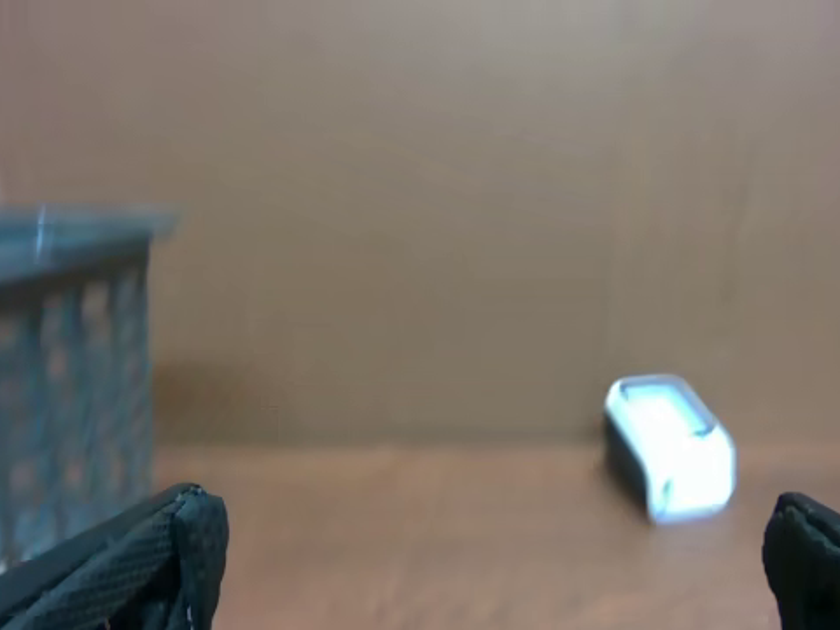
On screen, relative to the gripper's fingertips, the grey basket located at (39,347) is higher.
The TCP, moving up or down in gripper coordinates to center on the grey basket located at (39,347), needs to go 6.4 cm down.
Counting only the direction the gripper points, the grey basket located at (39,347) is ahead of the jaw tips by 17.1 cm.
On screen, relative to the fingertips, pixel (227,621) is lower.
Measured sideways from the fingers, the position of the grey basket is 22.2 cm left.
